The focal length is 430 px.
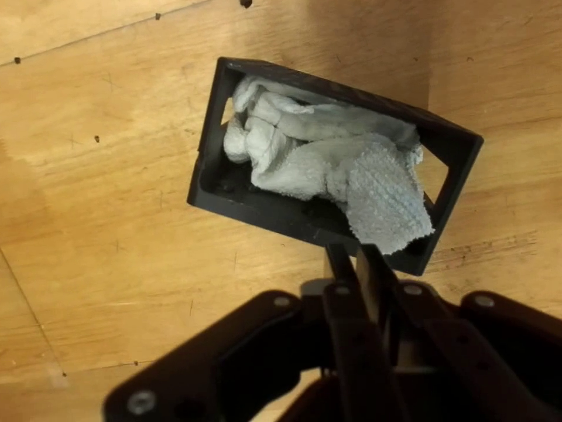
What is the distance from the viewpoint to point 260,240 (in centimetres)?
38.3

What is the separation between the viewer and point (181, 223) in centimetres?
38.6

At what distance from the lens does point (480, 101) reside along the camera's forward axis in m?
0.326

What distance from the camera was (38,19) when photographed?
34.1 centimetres

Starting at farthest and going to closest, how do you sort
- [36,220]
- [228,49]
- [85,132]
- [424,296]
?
[36,220]
[85,132]
[228,49]
[424,296]

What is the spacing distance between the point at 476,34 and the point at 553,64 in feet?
0.195

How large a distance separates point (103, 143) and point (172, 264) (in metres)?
0.123

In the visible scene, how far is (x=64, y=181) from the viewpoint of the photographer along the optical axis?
1.264ft

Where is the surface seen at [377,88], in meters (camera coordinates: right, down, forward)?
(0.074, -0.094, 0.330)

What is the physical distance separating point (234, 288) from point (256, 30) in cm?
22.4

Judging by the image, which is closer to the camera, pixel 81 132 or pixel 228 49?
pixel 228 49

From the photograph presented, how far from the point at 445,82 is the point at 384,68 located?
1.84 inches

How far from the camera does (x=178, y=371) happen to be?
92 mm

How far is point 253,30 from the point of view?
0.326m

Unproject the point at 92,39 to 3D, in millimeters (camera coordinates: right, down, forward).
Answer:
(-151, -137, 341)

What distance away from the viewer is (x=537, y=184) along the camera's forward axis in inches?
13.44

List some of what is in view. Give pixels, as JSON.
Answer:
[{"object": "cloth", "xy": [328, 161]}]

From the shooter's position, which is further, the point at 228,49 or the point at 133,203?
the point at 133,203
